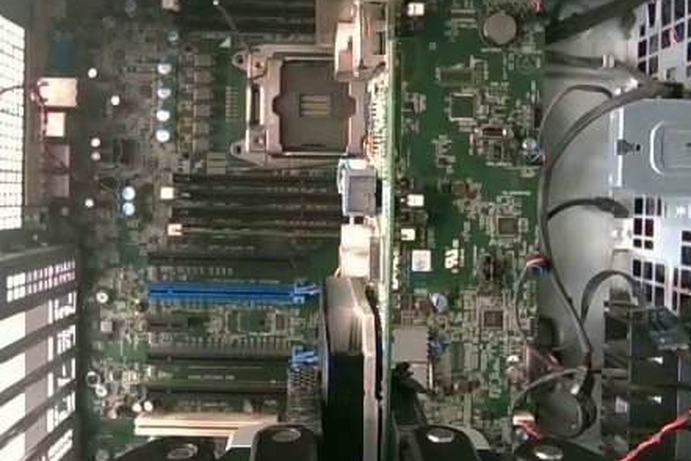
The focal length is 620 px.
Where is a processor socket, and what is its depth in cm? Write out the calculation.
Pixel: (303, 115)
Edge pixels: (298, 165), (300, 46)
Span in pixels = √((300 - 298)² + (165 - 46)²) = 119 px
Physical span ≈ 7.4 cm
Depth = focal length · physical span / span in pixels = 620 · 7.4 / 119 = 38.6 cm
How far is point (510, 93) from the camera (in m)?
0.39
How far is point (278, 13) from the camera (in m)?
0.38
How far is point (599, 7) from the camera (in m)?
0.40
